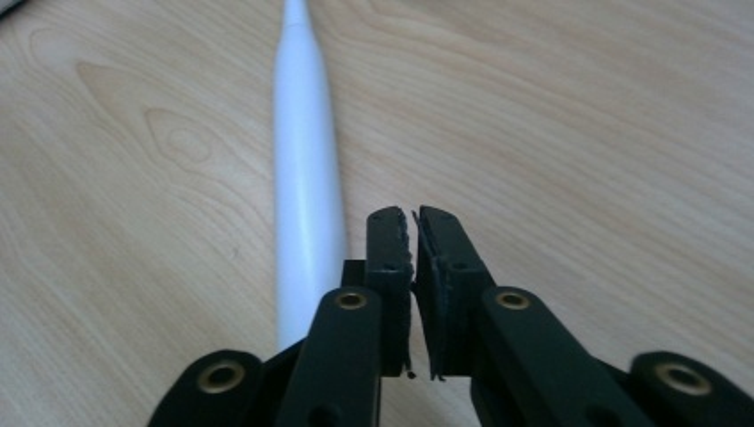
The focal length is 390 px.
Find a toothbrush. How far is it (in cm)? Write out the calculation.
Pixel: (306, 178)
Edge pixels: (276, 174), (337, 173)
Span in pixels = √((337 - 276)² + (174 - 173)²) = 61 px
Actual span ≈ 2.4 cm
Depth = focal length × actual span / span in pixels = 390 × 2.4 / 61 = 15.3 cm
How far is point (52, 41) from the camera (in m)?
0.21
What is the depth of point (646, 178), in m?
0.16
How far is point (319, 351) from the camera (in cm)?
5.7
